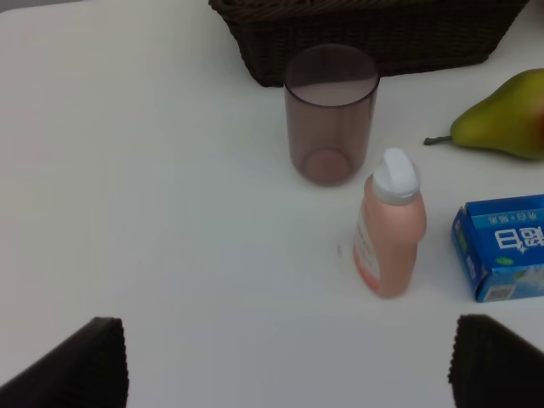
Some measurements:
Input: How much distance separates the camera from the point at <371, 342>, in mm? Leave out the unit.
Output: 296
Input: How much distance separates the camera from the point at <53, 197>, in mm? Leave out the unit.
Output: 362
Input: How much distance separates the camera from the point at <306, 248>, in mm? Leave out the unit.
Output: 331
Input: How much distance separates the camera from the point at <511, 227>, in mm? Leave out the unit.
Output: 291
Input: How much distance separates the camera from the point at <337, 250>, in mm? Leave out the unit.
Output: 330
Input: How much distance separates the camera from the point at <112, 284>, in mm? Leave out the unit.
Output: 321
